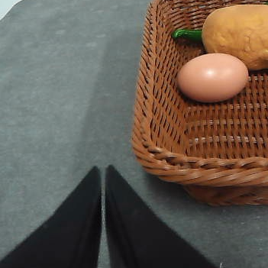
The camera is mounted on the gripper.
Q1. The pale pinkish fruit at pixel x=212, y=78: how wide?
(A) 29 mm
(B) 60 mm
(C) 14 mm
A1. (B) 60 mm

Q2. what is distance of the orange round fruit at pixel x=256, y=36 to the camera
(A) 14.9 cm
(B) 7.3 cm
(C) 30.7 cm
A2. (C) 30.7 cm

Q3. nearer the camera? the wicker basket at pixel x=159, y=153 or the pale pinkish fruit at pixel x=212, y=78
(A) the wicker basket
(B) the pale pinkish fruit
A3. (A) the wicker basket

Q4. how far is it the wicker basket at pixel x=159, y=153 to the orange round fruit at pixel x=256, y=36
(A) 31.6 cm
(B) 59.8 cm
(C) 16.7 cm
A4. (C) 16.7 cm

